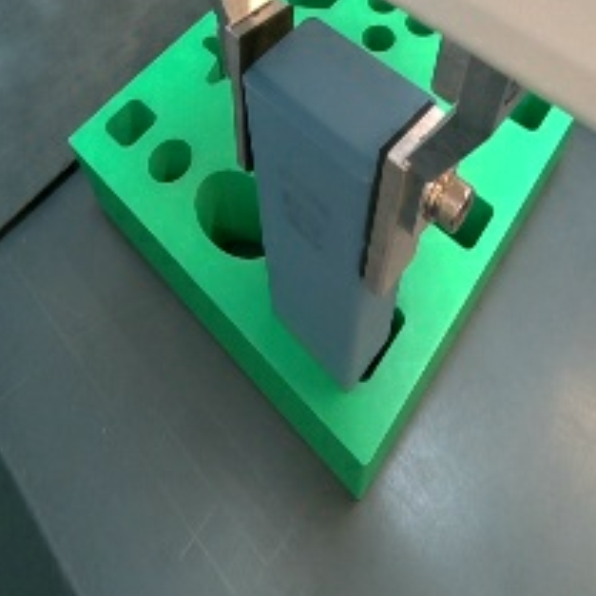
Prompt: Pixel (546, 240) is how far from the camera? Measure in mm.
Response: roughly 282mm

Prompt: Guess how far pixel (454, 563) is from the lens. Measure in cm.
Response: roughly 21.4cm

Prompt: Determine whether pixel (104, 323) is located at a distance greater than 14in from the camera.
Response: no

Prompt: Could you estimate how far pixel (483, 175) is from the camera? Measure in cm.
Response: roughly 24.1cm

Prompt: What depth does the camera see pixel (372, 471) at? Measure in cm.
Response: roughly 21.1cm

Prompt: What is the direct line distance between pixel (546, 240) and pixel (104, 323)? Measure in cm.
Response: roughly 28.1cm

